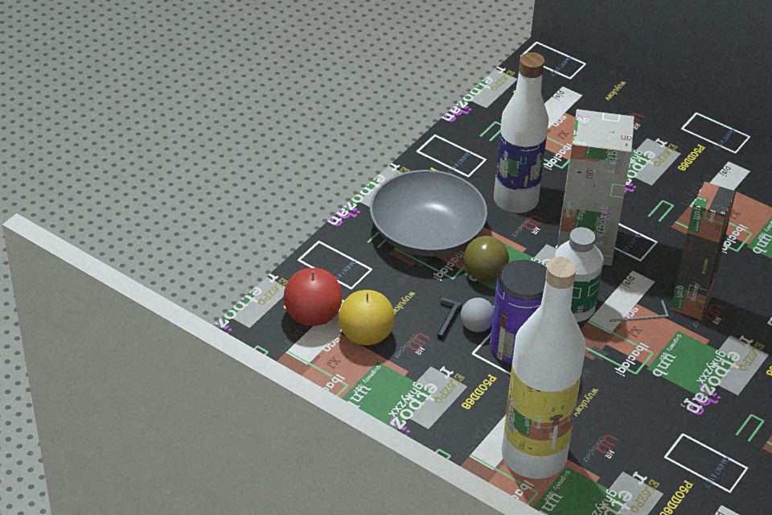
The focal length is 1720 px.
Query: depth from camera for the box located at column 703, row 249
A. 1.35 metres
B. 3.14 metres
C. 2.06 metres
Result: C. 2.06 metres
Query: How far away from the viewer does the point at column 339, row 506 sit?
A. 0.28 metres
B. 1.60 metres
C. 0.89 metres
D. 0.50 metres
Result: B. 1.60 metres
Query: What's the distance to the bottle located at column 544, row 380 from the camera position?
A. 3.18 metres
B. 1.83 metres
C. 0.60 metres
D. 1.05 metres
Result: B. 1.83 metres
Query: Is the can located at column 515, row 303 more distant from the camera than 0.93 metres?
A. Yes
B. No
Result: A. Yes
